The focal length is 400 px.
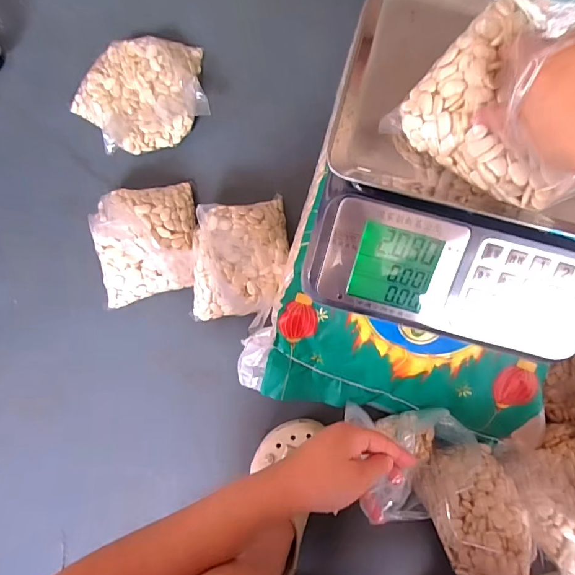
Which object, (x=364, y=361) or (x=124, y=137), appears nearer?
(x=364, y=361)

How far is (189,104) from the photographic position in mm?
637

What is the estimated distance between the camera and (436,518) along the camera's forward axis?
548 mm

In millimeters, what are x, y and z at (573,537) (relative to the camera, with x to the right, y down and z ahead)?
(381, 333, 512)

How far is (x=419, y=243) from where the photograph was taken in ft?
1.40

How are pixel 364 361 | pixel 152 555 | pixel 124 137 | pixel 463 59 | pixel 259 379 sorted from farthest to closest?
pixel 124 137, pixel 259 379, pixel 364 361, pixel 463 59, pixel 152 555

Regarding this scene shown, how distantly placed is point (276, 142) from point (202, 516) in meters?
0.57

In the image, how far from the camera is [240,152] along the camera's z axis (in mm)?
666

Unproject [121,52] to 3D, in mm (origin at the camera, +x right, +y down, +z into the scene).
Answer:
(-252, -356, 620)

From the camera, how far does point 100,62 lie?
61.9 centimetres

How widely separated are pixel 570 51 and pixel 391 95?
0.21m

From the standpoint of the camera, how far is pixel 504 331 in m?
0.44

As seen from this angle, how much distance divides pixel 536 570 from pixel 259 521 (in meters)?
0.41

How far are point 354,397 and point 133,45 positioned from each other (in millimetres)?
625

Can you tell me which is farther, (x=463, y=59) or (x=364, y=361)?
(x=364, y=361)

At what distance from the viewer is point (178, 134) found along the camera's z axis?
0.65 meters

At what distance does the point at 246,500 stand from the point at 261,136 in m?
0.56

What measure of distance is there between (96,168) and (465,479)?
0.74 meters

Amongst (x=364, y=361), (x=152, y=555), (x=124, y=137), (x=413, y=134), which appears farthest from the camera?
(x=124, y=137)

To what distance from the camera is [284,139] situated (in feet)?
2.25

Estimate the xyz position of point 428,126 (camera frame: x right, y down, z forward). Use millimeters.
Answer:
(130, -149, 367)

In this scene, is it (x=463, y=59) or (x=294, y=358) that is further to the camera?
(x=294, y=358)

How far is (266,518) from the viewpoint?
32.6 centimetres
